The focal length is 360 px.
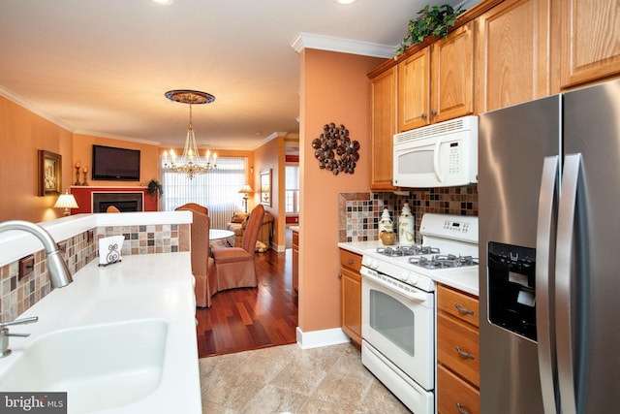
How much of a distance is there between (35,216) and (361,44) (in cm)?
532

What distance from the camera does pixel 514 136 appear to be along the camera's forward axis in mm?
1304

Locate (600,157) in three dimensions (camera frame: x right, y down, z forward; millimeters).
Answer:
(839, -143, 1035)

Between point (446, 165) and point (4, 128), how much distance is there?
17.0 ft

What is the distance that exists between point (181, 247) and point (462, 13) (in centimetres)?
219

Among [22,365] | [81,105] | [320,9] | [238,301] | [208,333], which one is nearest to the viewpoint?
[22,365]

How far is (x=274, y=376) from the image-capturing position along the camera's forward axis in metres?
2.47

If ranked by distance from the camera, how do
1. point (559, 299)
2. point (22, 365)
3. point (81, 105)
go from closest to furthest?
point (22, 365) < point (559, 299) < point (81, 105)

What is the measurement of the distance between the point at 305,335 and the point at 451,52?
2284 millimetres

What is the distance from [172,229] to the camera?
7.36 ft

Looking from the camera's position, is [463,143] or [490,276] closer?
[490,276]

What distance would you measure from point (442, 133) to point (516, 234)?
40.4 inches

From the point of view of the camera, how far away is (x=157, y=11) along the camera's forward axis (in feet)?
8.03

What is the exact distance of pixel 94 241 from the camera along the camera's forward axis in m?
2.07

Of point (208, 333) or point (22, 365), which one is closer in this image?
point (22, 365)

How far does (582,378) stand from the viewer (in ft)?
3.50

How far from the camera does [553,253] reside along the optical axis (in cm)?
113

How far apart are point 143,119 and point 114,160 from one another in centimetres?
227

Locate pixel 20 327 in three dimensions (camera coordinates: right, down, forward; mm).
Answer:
(-870, 361, 1077)

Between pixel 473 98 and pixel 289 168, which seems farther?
pixel 289 168

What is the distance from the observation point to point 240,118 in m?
6.05

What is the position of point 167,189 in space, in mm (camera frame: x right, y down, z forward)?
(-3778, -461, 9469)

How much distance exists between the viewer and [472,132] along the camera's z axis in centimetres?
198
